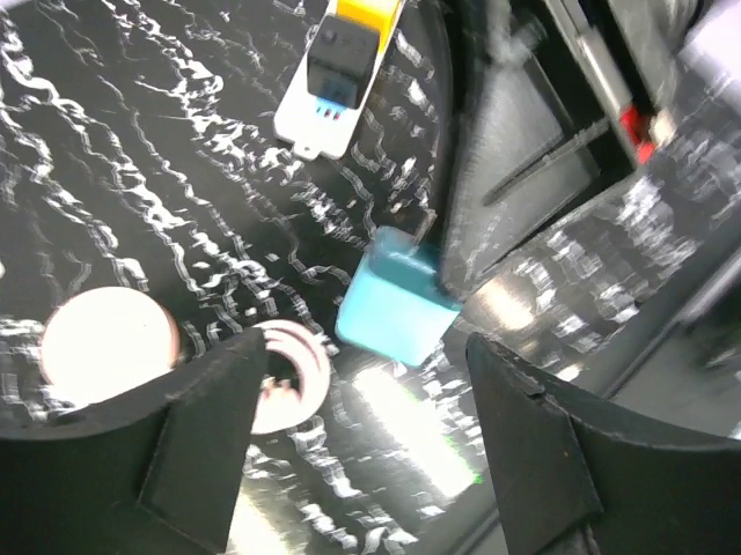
If the two objects were actually the same size, which would look bigger in the image, the teal plug @ (395, 315) or the black cube @ (343, 49)? -> the teal plug
If a level laser beam moves upward across the image from its bottom, which of the teal plug @ (395, 315) or the black cube @ (343, 49) does it cross first? -> the teal plug
When painting this scene from back to front, would the black cube @ (343, 49) be painted before the teal plug @ (395, 315)? -> yes
